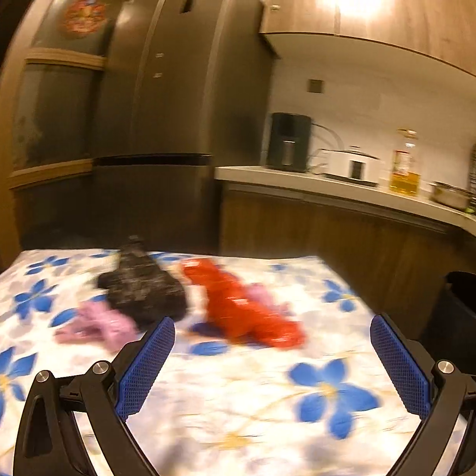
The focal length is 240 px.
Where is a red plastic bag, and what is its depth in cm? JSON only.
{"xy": [243, 305], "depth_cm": 24.3}
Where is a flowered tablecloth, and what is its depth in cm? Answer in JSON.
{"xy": [235, 405], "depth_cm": 17.8}
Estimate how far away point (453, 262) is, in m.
0.73
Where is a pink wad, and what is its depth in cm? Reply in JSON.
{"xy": [100, 324], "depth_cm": 19.1}
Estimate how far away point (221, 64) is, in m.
0.66
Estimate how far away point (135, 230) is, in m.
0.93
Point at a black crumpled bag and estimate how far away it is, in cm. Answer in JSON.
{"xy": [143, 289], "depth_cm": 23.3}
